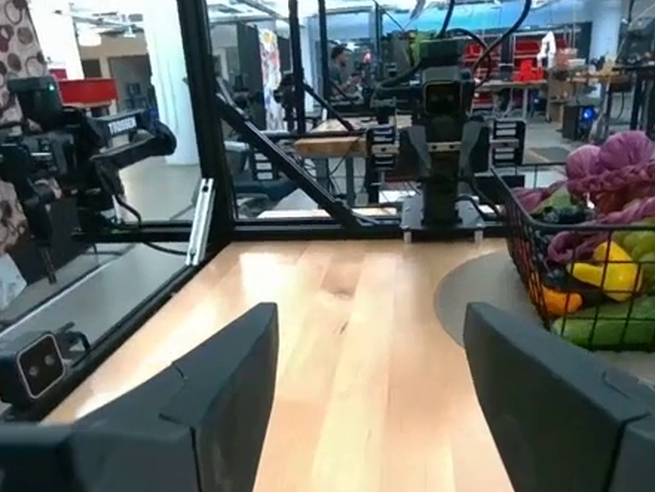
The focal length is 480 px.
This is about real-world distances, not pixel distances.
Query: how far point (435, 336) from point (254, 382)
Result: 41.3 centimetres.
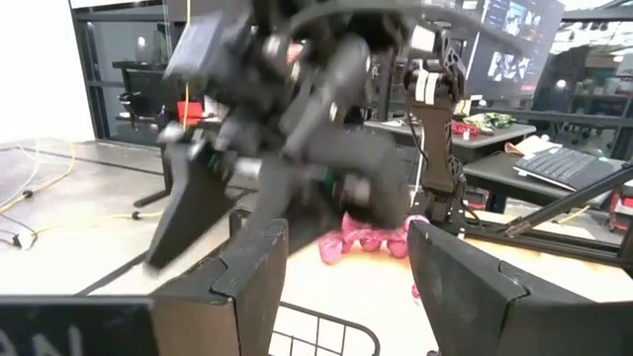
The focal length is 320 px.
Query: how far point (142, 51) from point (112, 43)
Result: 51.9 centimetres.
